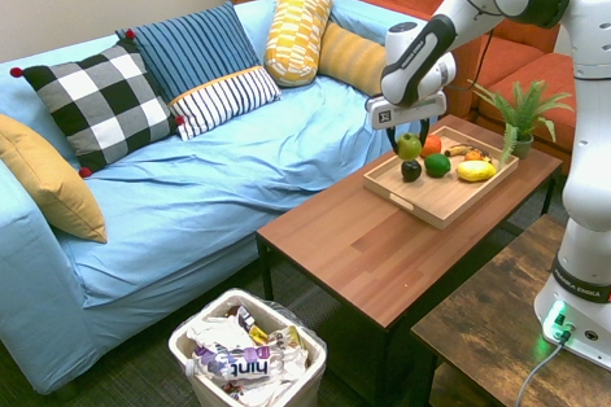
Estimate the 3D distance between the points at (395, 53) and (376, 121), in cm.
18.5
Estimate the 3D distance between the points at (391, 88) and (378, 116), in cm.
18.6
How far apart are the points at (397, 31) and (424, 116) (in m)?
0.25
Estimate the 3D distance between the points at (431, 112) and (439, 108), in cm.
2.2
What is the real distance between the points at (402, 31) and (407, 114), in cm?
22.6
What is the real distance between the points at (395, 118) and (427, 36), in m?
0.34
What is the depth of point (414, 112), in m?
1.29
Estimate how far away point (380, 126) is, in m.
1.29
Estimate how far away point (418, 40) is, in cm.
99.0
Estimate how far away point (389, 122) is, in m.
1.29
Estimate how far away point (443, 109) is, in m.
1.30
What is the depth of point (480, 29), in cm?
93.7
